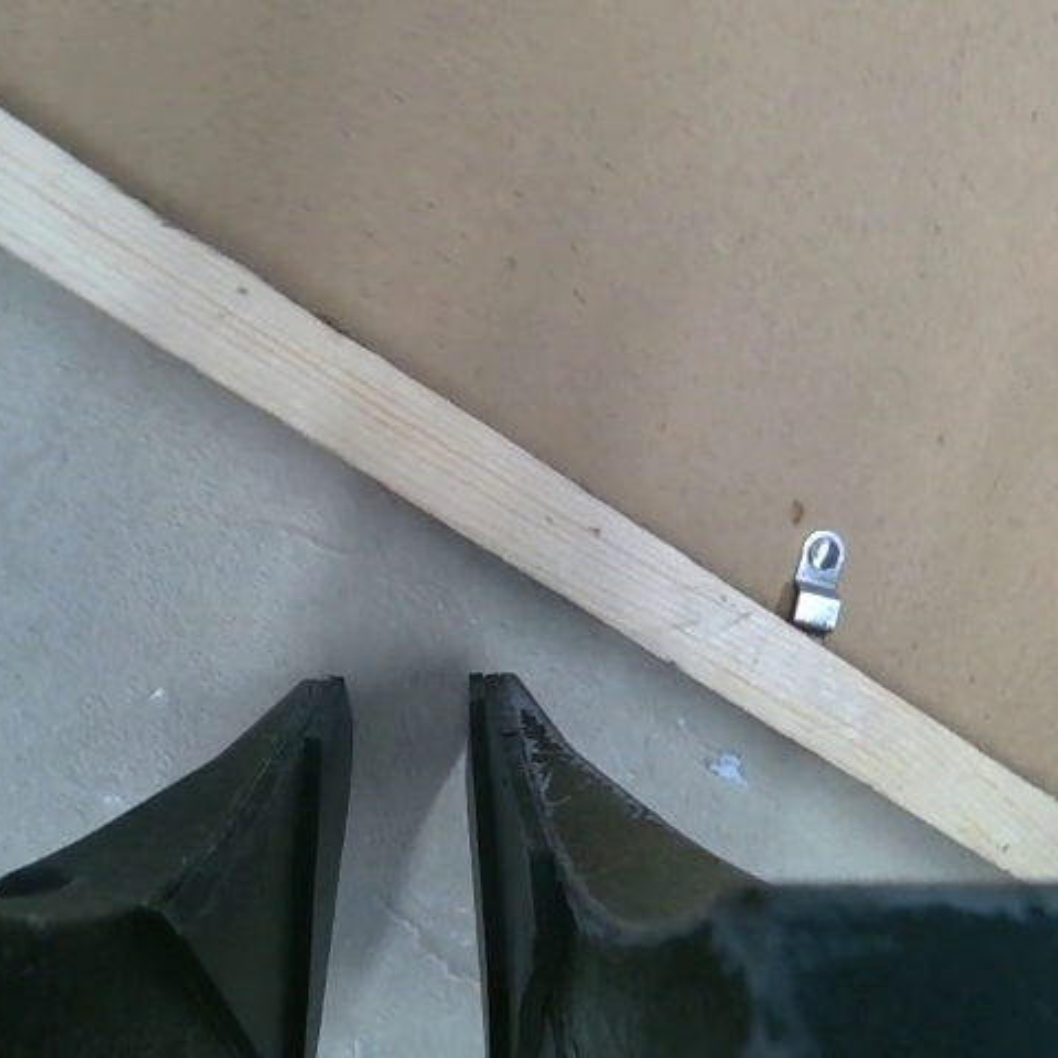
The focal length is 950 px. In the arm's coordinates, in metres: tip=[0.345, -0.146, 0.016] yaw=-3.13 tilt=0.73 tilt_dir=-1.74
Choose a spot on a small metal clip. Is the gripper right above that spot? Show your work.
Small metal clip: pixel (821, 560)
Going straight down, the gripper lands at: (408, 689)
Error right in the image: about 0.068 m
Error up in the image: about 0.020 m
Image right, in the arm's axes = (cos(yaw), sin(yaw)) = (cos(-3.13), sin(-3.13)) = (-1.000, -0.012)
Image up, in the arm's axes = (-sin(yaw), cos(yaw)) = (0.012, -1.000)
Move = error right * image right + error up * image up = 0.068 * (-1.000, -0.012) + 0.020 * (0.012, -1.000) = (-0.068, -0.021) m
Target = tip + move = (0.345, -0.146) + (-0.068, -0.021) = (0.277, -0.167) m
Distance to move = sqrt((-0.068)^2 + (-0.021)^2) = 0.071 m
Lined up (within 0.02 m)? 0.071 >= 0.02, so no
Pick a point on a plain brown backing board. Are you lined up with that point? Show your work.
Plain brown backing board: pixel (898, 274)
Going straight down, the gripper lands at: (408, 689)
Error right in the image: about 0.079 m
Error up in the image: about 0.067 m
Image right, in the arm's axes = (cos(yaw), sin(yaw)) = (cos(-3.13), sin(-3.13)) = (-1.000, -0.012)
Image up, in the arm's axes = (-sin(yaw), cos(yaw)) = (0.012, -1.000)
Move = error right * image right + error up * image up = 0.079 * (-1.000, -0.012) + 0.067 * (0.012, -1.000) = (-0.078, -0.068) m
Target = tip + move = (0.345, -0.146) + (-0.078, -0.068) = (0.267, -0.214) m
Distance to move = sqrt((-0.078)^2 + (-0.068)^2) = 0.103 m
Lined up (within 0.02 m)? 0.103 >= 0.02, so no
